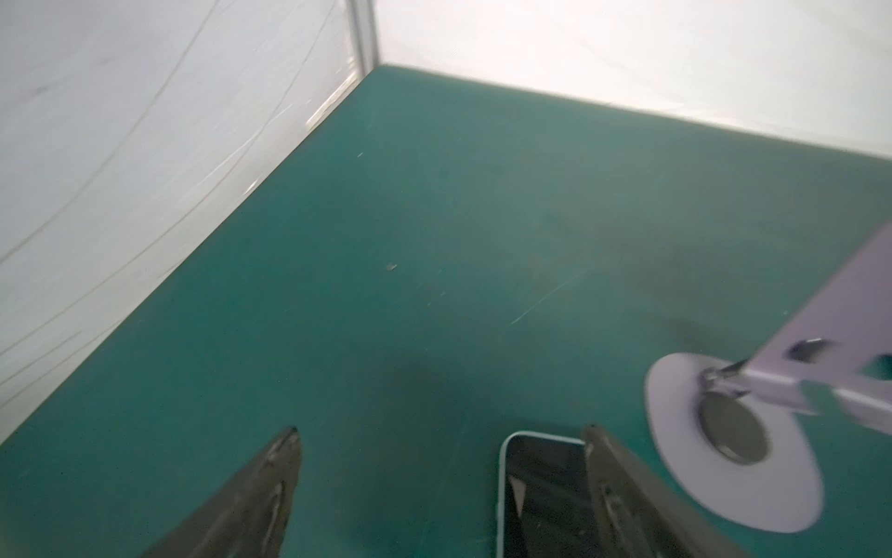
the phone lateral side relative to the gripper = Right.
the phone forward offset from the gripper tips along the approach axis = 2.3 centimetres.
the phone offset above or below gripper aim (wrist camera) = 7.8 centimetres down.
